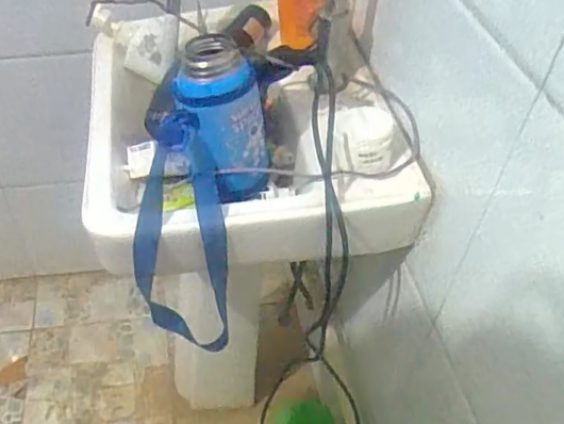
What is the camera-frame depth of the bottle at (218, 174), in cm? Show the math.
Edge pixels: (234, 41), (164, 330)
Real span parallel to the image plane ~ 30.5 cm
Span in pixels = sqrt((234 - 164)**2 + (330 - 41)**2) = 297 px
Focal length ~ 590 px
Distance = focal length * real span / span in pixels = 590 * 30.5 / 297 = 60.6 cm
